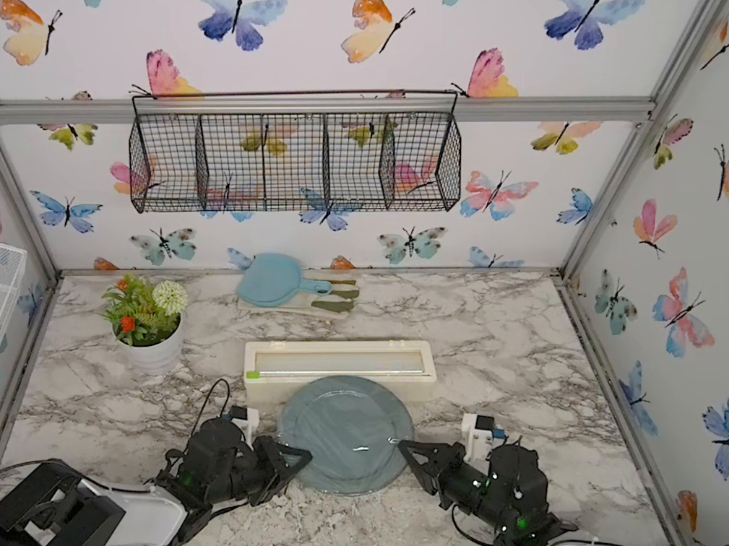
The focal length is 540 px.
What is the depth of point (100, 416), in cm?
100.5
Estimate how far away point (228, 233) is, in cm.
119.0
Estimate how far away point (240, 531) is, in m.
0.873
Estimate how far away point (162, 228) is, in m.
1.193
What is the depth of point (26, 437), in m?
0.976
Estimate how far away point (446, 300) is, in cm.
118.3
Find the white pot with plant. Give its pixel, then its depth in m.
(146, 321), 0.949 m
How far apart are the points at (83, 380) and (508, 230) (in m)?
0.933
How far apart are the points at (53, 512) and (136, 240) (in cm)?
79.3
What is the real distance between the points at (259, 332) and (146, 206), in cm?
33.7
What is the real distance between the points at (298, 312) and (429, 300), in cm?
28.8
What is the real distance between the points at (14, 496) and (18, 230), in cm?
78.7
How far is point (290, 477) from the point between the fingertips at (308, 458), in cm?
7.7
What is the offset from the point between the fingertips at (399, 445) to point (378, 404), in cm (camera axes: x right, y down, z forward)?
-2.2, -5.6, 5.6
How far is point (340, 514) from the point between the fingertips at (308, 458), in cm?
11.1
